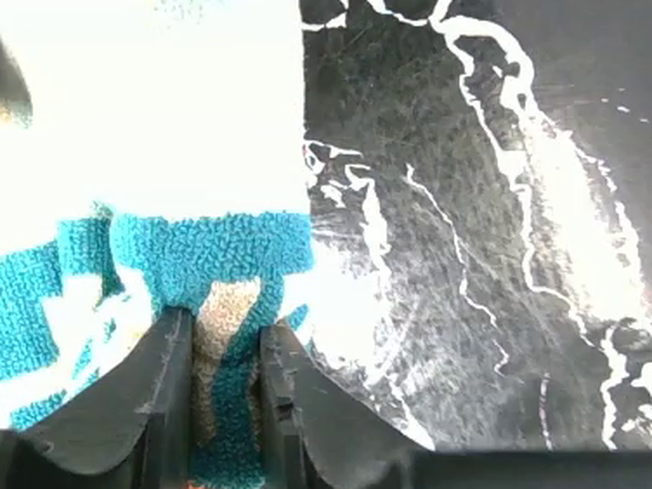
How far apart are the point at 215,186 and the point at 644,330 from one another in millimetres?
126

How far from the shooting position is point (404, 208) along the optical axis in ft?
0.603

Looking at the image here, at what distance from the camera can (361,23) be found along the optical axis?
183mm

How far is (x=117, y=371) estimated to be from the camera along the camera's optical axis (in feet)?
0.341

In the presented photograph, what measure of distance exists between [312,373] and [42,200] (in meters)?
0.089

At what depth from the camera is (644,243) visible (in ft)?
0.627

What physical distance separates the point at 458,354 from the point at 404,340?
0.048 feet

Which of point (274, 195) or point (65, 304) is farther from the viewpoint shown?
point (65, 304)

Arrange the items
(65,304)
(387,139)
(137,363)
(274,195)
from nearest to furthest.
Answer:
(137,363) < (274,195) < (65,304) < (387,139)

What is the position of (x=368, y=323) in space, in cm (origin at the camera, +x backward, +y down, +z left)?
(-18.2, 2.1, -1.1)

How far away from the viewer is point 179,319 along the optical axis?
132 millimetres

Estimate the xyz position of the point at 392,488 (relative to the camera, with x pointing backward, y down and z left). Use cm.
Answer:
(-4.2, 1.5, -0.4)

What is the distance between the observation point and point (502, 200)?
0.613 feet

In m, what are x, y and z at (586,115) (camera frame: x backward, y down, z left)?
(-0.189, -0.034, -0.069)

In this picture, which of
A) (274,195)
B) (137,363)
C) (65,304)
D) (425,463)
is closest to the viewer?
(425,463)

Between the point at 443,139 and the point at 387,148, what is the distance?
15mm

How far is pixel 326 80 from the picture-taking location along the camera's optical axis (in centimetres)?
18.1

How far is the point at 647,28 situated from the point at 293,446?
0.164 meters

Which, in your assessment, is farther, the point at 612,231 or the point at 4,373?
the point at 612,231

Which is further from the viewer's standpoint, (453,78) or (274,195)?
(453,78)

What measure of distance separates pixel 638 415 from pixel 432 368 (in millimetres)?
57

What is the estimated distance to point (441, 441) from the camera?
0.185 metres

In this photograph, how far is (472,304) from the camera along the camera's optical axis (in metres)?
0.186
